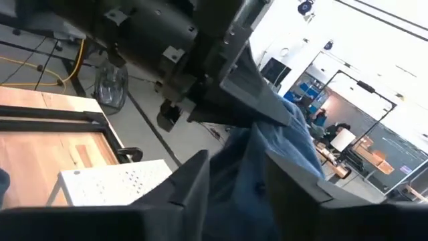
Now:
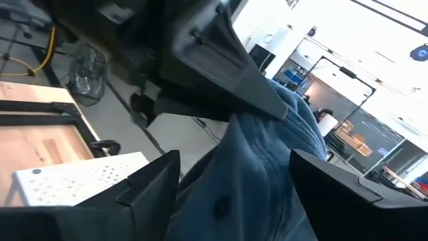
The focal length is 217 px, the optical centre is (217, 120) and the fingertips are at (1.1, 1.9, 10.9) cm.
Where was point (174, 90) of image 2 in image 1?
[206, 105]
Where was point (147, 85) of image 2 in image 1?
[184, 101]
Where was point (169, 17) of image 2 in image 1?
[212, 57]
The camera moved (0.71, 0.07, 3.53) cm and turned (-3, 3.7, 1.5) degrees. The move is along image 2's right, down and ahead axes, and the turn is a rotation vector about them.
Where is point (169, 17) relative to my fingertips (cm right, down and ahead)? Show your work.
Match in image 1: (212, 57)
Lens distortion: small
With the camera's turn undone = (212, 57) rotated by (3, -3.7, -1.5) degrees = (196, 45)
Parallax in y = 45 - 17 = 28 px
Pixels from centre = 45 - 120 = -75 px
Depth = (focal length × move down - pixels from centre × move ahead) / parallax = (217 × 0.07 - (-75) × 3.53) / 28 = (15.19 - (-264.75)) / 28 = 279.94 / 28 = 10.0 cm
Right of the camera = (x - centre x) × depth / focal length = (169 - 217) × 10.0 / 217 = -2.2 cm
Down from the camera = (y - centre y) × depth / focal length = (17 - 120) × 10.0 / 217 = -4.7 cm
Offset = (right, down, depth) - fingertips = (-2.2, -4.7, 10.0) - (1.1, 1.9, 10.9) = (-3.3, -6.6, -0.9) cm
Between the fingers? no
